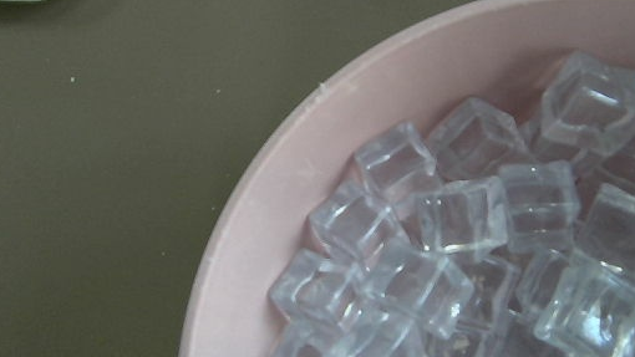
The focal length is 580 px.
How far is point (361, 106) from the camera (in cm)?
16.5
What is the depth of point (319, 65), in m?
0.26
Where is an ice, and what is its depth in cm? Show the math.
Position in the image: (478, 139)
Edge pixels: (436, 155), (515, 123)
Apparent size = √((515 - 436)² + (155 - 123)²) = 85 px
Real size ≈ 2.7 cm
Depth = focal length · real size / apparent size = 580 · 2.7 / 85 = 18.4 cm
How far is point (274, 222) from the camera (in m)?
0.17
